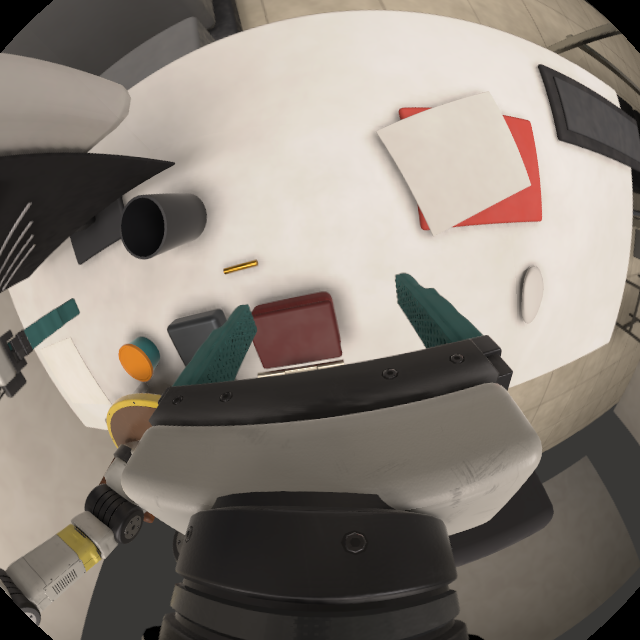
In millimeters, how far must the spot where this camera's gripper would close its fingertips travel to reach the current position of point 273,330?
243

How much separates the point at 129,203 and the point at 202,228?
14.7cm

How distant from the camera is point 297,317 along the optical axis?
40.2 centimetres

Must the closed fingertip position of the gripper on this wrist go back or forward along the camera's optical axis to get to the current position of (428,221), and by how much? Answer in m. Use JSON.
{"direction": "forward", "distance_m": 0.183}

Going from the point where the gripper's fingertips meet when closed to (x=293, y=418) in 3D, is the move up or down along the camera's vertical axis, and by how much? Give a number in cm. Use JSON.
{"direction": "down", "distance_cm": 3.8}

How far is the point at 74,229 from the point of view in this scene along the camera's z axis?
29.2cm

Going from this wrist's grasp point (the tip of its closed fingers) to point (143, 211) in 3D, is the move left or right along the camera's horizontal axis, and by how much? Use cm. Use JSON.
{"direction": "left", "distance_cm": 28.4}

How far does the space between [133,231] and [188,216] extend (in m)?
0.095

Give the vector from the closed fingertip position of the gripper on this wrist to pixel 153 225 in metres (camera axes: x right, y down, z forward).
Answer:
(-0.290, -0.151, 0.162)

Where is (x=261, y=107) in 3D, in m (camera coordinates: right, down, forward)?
(-0.097, -0.351, 0.302)

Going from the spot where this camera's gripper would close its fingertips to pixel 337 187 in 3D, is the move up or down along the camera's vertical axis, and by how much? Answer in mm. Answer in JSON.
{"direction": "up", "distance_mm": 203}

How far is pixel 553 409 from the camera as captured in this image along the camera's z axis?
5.731ft

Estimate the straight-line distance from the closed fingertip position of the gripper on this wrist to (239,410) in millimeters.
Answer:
127

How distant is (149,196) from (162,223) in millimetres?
133

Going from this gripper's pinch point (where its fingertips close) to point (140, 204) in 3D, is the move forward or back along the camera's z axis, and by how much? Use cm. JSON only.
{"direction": "forward", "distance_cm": 9.7}

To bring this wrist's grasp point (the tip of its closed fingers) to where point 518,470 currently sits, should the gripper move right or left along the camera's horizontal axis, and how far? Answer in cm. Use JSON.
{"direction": "right", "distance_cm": 3.8}

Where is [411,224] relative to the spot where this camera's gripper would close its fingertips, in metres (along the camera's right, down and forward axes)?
(0.156, -0.152, 0.207)

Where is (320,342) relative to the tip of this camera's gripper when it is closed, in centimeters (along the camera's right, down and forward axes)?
(-0.1, 5.0, 23.7)

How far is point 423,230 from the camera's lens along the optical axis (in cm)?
39.5

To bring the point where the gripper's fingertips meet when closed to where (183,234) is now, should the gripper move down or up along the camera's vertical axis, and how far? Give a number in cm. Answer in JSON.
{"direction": "up", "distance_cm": 11.8}
